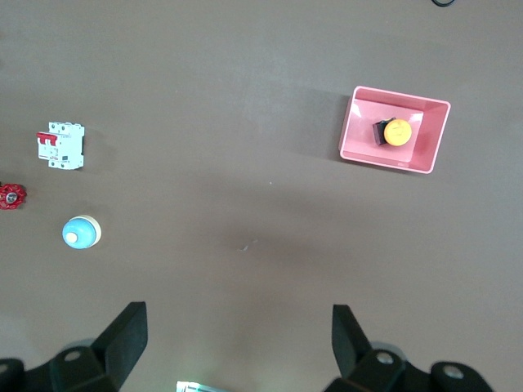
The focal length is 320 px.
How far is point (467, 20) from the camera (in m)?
0.500
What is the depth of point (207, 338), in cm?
64.9
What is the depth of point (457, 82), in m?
0.521
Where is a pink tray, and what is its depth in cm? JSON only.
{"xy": [371, 105], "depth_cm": 53.6}
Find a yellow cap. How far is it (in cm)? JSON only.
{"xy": [398, 131], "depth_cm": 46.5}
